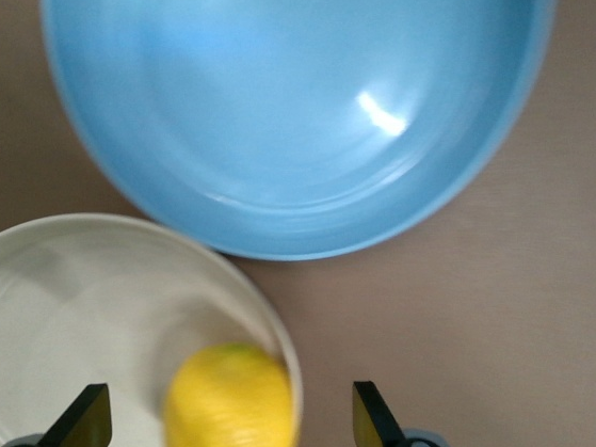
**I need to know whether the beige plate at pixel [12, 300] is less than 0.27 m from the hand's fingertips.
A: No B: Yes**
B

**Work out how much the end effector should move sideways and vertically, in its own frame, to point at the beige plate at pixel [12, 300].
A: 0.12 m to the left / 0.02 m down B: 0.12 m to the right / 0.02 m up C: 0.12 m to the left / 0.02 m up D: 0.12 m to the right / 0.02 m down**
C

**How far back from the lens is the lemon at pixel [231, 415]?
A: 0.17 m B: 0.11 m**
A

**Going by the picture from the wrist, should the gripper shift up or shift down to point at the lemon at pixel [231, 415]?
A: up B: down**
B

